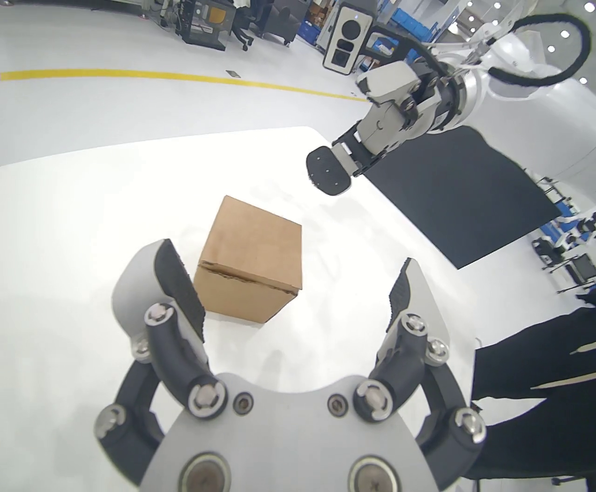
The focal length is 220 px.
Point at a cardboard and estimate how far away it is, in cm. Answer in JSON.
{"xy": [249, 270], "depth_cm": 16.7}
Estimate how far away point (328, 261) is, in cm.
34.0
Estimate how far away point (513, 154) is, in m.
0.253
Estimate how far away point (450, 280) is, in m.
0.482
